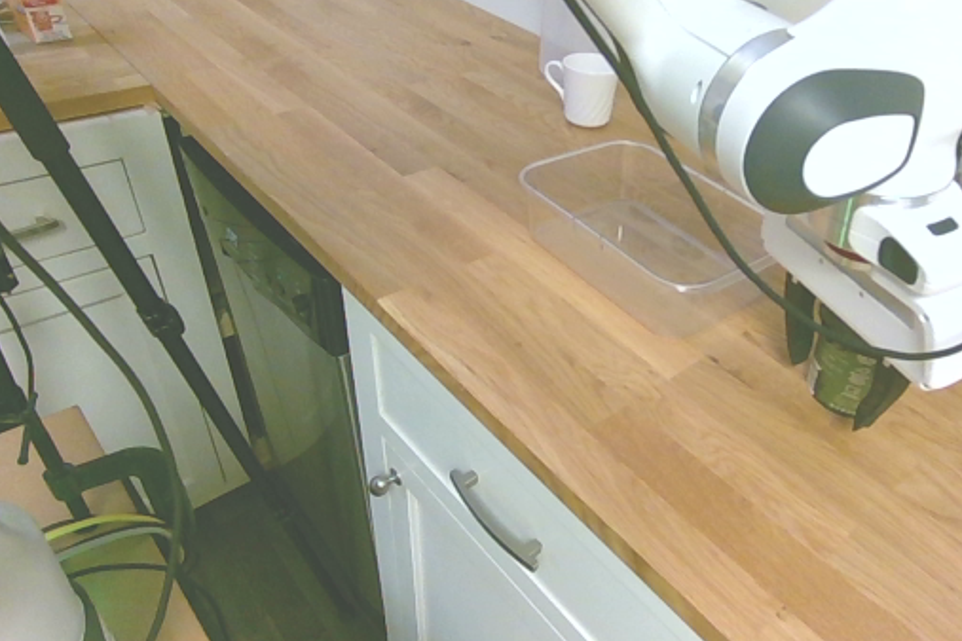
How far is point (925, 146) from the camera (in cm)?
43.2
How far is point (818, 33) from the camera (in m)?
0.387
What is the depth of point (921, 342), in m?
0.478
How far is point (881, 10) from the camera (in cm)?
38.4
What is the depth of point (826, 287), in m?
0.556
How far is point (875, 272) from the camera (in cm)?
48.3
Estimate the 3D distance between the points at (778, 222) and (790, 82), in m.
0.227
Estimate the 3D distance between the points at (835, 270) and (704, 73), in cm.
19.8
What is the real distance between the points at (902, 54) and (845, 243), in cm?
13.3
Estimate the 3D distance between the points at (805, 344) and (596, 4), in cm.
34.8
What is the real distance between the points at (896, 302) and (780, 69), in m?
0.196
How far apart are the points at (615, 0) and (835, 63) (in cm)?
12.8
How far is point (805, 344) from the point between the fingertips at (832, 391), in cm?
4.5
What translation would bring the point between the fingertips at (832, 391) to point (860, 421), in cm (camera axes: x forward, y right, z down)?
-4.4, 0.8, 1.8
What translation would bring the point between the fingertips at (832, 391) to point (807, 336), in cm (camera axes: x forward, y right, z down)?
0.9, -1.8, -4.6
